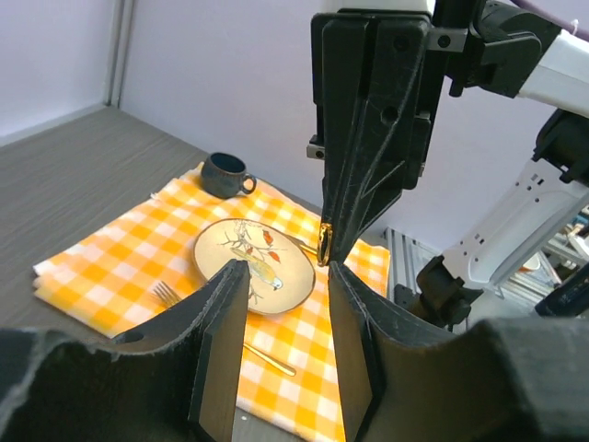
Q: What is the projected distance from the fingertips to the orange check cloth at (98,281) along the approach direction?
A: 0.152 metres
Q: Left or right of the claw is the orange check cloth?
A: left
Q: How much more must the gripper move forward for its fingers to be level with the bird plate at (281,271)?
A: 0.236 metres
